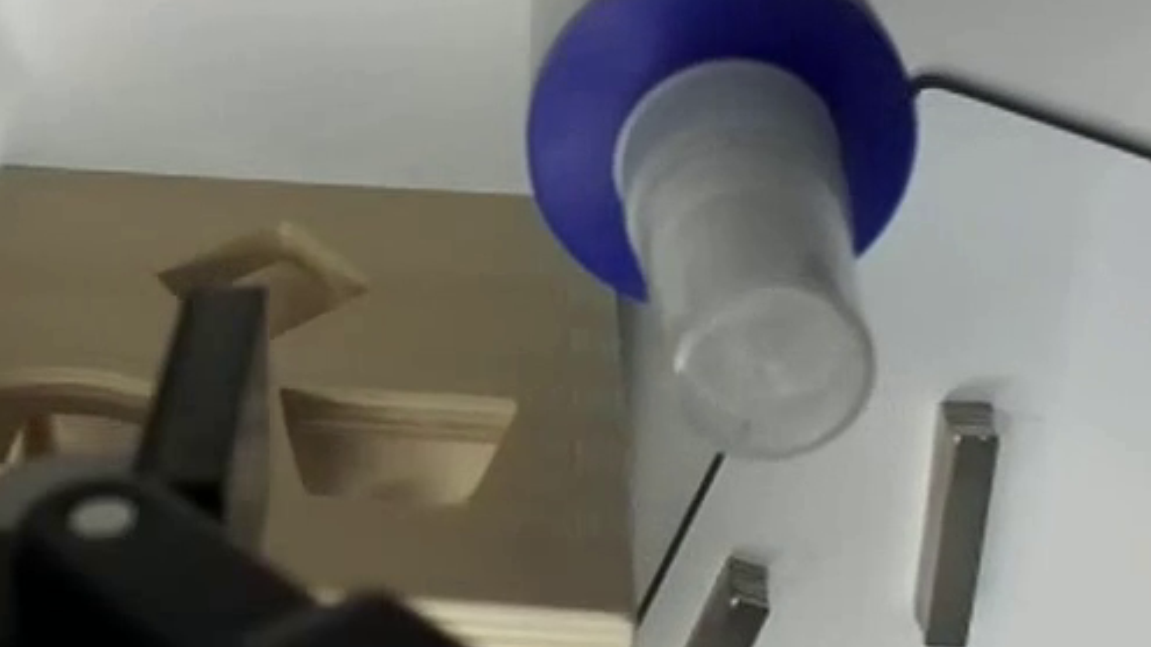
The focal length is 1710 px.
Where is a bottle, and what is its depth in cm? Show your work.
Location: (717, 108)
Endpoints: (538, 200), (878, 22)
Apparent size = √((878 − 538)² + (200 − 22)²) = 384 px
True size ≈ 4.8 cm
Distance = focal length × true size ÷ apparent size = 1710 × 4.8 ÷ 384 = 21.4 cm
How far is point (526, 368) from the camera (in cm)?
31.6
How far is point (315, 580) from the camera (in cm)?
25.9
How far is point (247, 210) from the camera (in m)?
0.37
